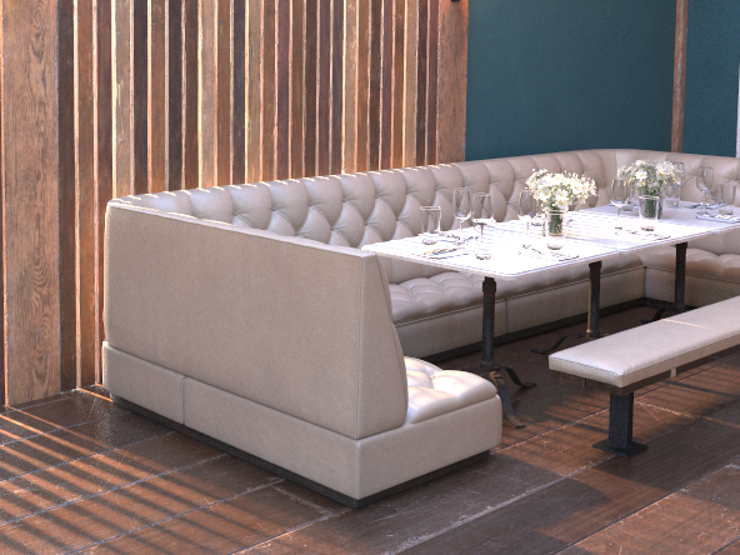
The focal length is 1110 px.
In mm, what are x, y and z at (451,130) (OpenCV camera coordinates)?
(482, -863, 6499)

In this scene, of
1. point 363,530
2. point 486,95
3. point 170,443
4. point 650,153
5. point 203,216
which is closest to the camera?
point 363,530

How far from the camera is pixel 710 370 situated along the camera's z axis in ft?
18.0

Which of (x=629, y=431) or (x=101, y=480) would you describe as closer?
(x=101, y=480)

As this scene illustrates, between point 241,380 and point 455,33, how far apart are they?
3.09 m

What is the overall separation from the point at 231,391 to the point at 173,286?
1.61 feet

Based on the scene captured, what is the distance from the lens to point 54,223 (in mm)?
4689

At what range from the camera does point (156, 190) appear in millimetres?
5054

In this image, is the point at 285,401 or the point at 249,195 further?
the point at 249,195

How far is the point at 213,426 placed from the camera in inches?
166

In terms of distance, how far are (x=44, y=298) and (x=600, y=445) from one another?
92.9 inches

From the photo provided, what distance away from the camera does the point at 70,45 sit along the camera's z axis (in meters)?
4.60

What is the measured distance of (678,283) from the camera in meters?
6.02

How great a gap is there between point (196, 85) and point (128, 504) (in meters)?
2.14

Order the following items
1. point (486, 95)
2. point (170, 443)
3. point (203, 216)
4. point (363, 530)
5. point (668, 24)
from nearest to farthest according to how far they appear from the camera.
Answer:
1. point (363, 530)
2. point (170, 443)
3. point (203, 216)
4. point (486, 95)
5. point (668, 24)

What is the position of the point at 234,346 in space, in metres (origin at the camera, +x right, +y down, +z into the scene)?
(-0.50, 0.25, 4.08)

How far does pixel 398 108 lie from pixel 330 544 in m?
3.17

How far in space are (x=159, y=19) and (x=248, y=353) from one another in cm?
177

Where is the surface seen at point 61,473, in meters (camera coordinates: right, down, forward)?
(-1.10, 0.70, 4.00)

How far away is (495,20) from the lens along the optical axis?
6.72 meters

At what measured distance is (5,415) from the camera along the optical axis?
457cm

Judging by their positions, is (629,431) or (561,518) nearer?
(561,518)

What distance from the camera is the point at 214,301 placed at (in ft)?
13.6
